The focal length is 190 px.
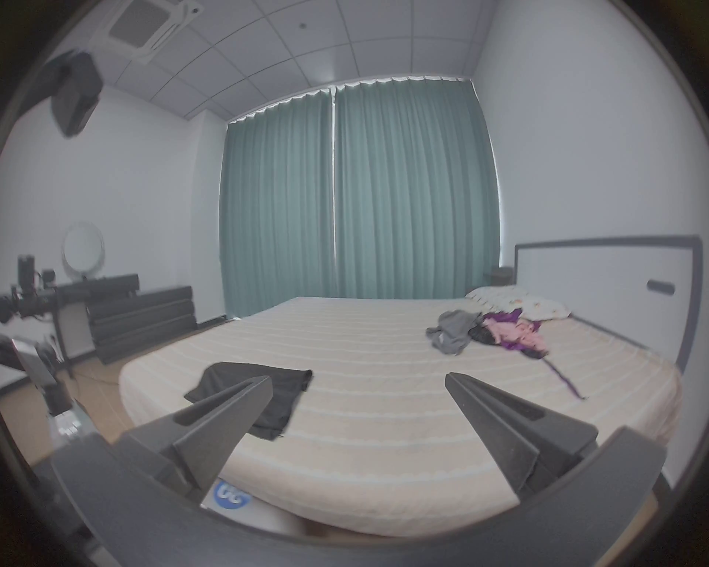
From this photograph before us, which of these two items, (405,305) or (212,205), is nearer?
(405,305)

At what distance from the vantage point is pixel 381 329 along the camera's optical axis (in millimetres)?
902

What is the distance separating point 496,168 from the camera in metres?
1.486

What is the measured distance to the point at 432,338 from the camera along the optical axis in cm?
71.3

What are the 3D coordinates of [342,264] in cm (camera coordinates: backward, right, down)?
(-195.6, -12.1, -19.4)

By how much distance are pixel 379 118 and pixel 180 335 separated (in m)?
3.252

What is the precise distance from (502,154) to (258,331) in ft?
7.931

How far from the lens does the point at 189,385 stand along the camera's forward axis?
0.408 meters

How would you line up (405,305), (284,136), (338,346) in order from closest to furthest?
(338,346)
(405,305)
(284,136)

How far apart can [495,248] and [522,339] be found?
4.742 feet

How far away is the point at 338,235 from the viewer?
1.926 m

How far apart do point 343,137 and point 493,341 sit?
222.9 centimetres

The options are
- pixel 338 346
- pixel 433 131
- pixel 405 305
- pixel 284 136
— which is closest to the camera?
pixel 338 346

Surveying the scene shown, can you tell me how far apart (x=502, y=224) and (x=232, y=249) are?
3.135 meters

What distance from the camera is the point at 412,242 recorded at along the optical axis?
1788 mm

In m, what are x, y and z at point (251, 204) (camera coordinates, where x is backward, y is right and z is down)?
(-2.104, -1.275, -0.981)

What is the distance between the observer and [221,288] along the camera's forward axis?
229.9cm

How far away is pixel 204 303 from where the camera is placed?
2.022 metres

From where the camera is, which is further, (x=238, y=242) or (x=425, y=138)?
(x=238, y=242)

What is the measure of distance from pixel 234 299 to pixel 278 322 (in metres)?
1.744

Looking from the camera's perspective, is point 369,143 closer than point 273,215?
Yes

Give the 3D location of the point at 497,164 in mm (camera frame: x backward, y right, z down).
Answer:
(-1435, 1431, -1189)

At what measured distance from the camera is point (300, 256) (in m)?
2.045
